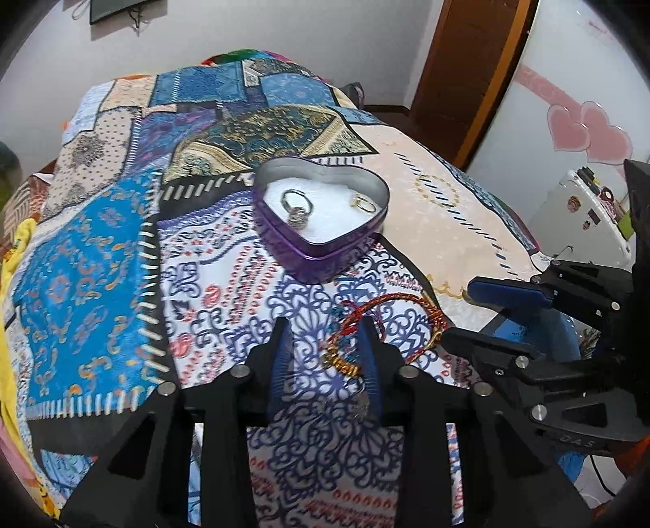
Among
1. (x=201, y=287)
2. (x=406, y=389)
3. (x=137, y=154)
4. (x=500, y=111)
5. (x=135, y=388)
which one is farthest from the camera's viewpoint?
(x=500, y=111)

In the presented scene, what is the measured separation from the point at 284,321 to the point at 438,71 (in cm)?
217.8

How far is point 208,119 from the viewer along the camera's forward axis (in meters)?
0.317

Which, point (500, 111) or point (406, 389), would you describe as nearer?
point (406, 389)

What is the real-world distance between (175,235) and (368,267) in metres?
0.147

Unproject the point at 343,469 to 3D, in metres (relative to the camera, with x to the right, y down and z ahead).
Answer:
(0.009, 0.103, 0.092)

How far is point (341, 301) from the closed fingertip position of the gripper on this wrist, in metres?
0.024

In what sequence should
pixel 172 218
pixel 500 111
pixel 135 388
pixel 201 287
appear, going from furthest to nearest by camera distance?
pixel 500 111
pixel 172 218
pixel 201 287
pixel 135 388

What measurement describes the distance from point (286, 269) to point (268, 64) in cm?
70.0

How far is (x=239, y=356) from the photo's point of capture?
13.1cm

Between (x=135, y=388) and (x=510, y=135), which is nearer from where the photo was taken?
(x=135, y=388)

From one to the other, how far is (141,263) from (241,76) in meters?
0.636

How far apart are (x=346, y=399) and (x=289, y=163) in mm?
170

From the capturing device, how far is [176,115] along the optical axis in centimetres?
39.0

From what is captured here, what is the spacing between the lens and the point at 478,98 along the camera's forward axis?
121.1 cm

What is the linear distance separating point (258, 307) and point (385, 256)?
0.093 meters

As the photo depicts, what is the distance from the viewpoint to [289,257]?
0.147 meters

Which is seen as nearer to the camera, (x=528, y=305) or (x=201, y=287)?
(x=528, y=305)

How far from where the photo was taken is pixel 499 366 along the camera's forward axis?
8.7cm

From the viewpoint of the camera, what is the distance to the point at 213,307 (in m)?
0.148

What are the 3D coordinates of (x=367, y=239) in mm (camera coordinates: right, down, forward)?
(28, -15, 166)

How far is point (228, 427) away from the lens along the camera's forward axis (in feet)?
0.172

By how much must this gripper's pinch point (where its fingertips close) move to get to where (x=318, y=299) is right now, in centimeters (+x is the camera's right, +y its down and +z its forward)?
(-0.4, -1.2, 1.8)

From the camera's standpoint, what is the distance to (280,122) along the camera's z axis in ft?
0.872

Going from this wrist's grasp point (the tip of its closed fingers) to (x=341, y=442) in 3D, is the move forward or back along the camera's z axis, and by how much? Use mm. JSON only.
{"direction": "back", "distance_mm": 28}

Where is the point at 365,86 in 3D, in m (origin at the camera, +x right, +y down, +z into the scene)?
(0.309, -1.360, 1.578)

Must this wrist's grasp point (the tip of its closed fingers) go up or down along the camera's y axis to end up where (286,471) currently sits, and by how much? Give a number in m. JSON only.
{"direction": "down", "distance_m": 0.070}
